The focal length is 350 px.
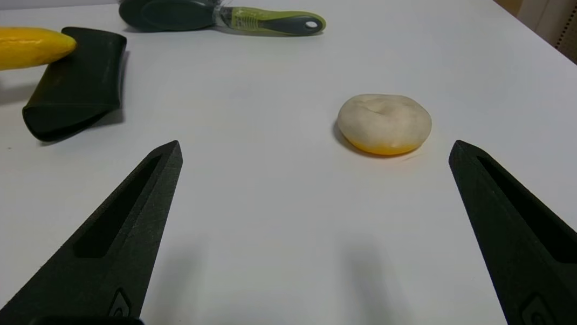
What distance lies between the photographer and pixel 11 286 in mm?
220

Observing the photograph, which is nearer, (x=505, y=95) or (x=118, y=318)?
(x=118, y=318)

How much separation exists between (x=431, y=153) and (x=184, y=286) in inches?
8.69

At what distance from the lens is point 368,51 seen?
0.436 m

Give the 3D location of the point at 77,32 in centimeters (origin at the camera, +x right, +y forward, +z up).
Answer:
(-24.7, 40.8, 15.2)

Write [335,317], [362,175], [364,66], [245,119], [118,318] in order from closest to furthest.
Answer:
[118,318]
[335,317]
[362,175]
[245,119]
[364,66]

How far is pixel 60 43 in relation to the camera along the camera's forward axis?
0.357 meters

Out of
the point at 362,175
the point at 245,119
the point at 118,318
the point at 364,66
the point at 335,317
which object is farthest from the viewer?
the point at 364,66

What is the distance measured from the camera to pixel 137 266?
0.320 ft

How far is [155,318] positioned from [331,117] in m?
0.225

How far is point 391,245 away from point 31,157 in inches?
12.40

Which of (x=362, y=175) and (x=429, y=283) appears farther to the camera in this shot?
(x=362, y=175)

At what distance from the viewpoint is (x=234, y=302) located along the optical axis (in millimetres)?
209

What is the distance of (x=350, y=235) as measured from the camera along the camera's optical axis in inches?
9.49

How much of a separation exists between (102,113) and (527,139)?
1.285ft

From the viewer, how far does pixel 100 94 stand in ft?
1.060

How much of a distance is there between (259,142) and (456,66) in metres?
0.251

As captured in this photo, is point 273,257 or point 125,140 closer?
point 273,257

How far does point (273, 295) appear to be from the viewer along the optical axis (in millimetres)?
211

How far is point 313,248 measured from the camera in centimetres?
23.5

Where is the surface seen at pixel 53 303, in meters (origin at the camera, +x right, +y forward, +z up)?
(-0.050, 0.073, -0.030)

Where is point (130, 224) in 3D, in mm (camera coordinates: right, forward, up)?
(-43, 95, -17)

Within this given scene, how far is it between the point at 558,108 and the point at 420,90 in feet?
0.419
